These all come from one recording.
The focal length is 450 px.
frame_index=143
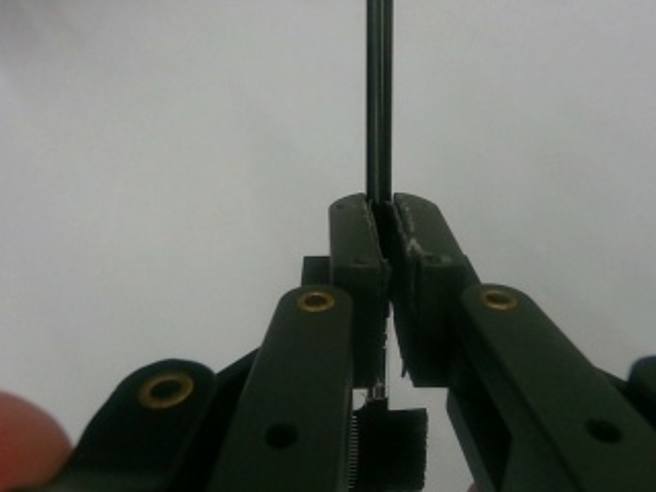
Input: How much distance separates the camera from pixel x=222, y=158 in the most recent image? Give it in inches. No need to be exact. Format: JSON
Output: {"value_in": 8}
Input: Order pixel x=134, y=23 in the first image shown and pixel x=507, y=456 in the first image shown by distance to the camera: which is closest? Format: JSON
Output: {"value": "pixel x=507, y=456 in the first image shown"}
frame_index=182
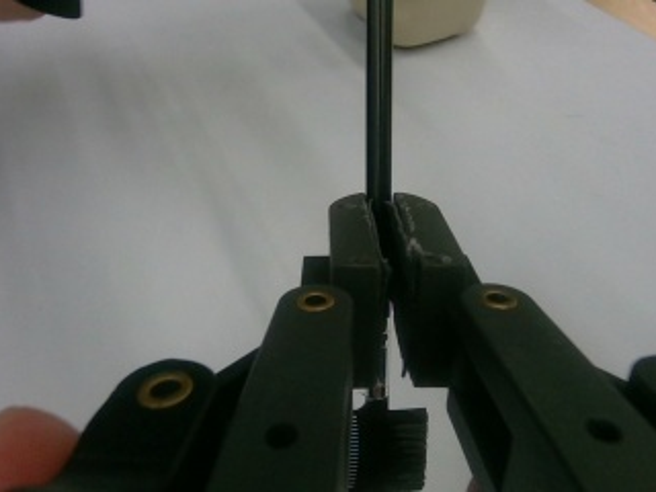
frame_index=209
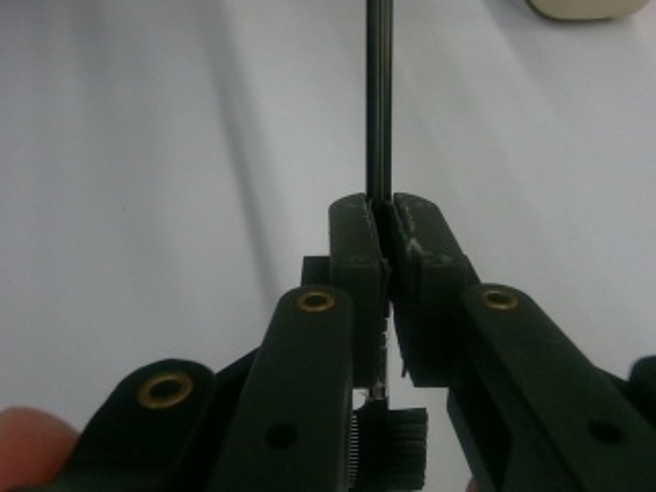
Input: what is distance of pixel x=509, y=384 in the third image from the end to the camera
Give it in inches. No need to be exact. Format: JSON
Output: {"value_in": 2}
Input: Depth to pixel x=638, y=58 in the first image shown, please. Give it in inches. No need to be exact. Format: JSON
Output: {"value_in": 8}
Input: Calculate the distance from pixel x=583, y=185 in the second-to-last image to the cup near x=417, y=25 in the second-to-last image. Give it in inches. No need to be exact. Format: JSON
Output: {"value_in": 6}
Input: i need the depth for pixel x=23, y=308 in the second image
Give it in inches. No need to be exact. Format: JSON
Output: {"value_in": 8}
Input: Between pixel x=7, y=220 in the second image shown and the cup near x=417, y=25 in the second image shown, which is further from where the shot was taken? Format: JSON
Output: {"value": "cup near x=417, y=25 in the second image shown"}
